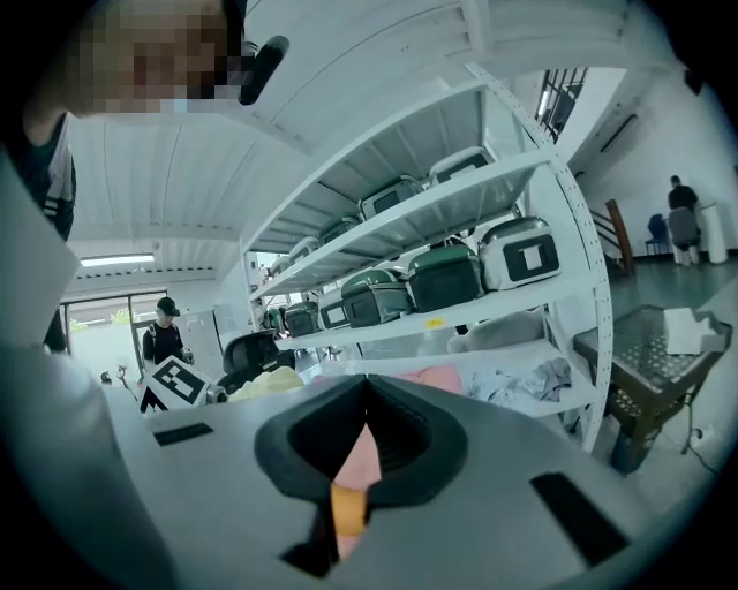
Looking through the camera, point (321, 255) is about 81 cm away.
Straight-line distance, point (457, 379) to point (279, 213): 126 cm.
The distance from point (224, 254) to point (321, 255) is 358 cm.
Point (213, 356) lies at roughly 280 cm from the camera.
The z-distance from the camera to point (224, 254) is 295 cm.
Between point (279, 213) and point (457, 379), the one that lies farther from the camera is point (279, 213).
